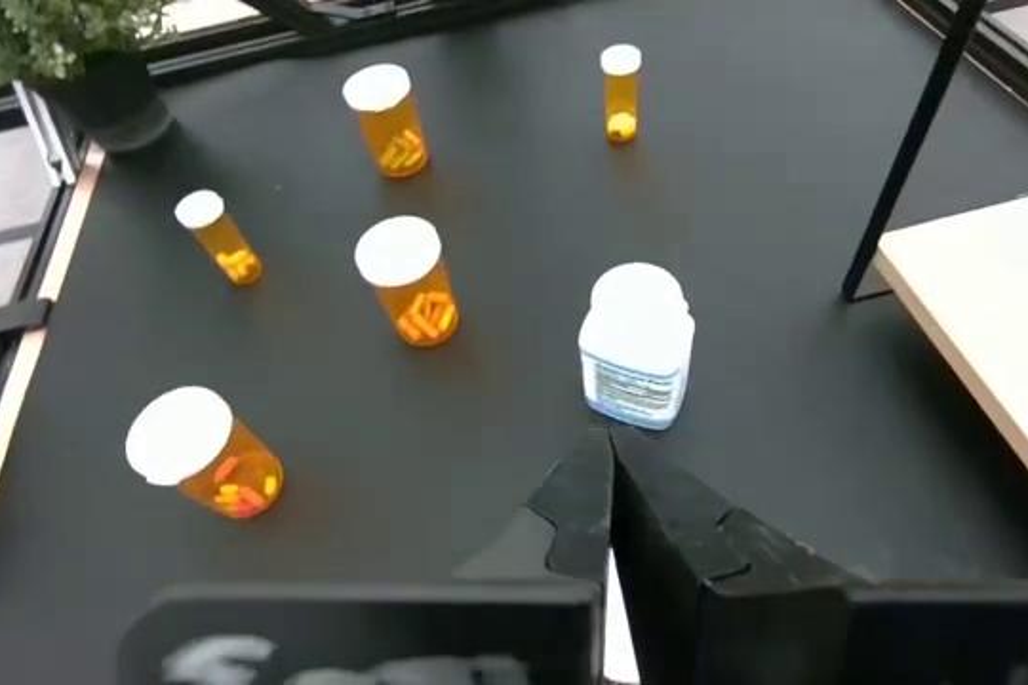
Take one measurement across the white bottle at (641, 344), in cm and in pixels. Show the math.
Physical span ≈ 5.1 cm
Endpoints: (578, 334), (691, 353)
Span in the image = sqrt((691 - 578)^2 + (353 - 334)^2) = 115 px
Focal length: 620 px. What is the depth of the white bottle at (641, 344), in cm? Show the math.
Distance from the camera = focal length * physical span / span in the image = 620 * 5.1 / 115 = 27.5 cm
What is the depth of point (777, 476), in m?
0.30
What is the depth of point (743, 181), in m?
0.42
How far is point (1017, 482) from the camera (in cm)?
28.4
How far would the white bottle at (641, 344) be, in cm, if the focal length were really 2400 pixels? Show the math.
Distance from the camera = focal length * physical span / span in the image = 2400 * 5.1 / 115 = 106.4 cm
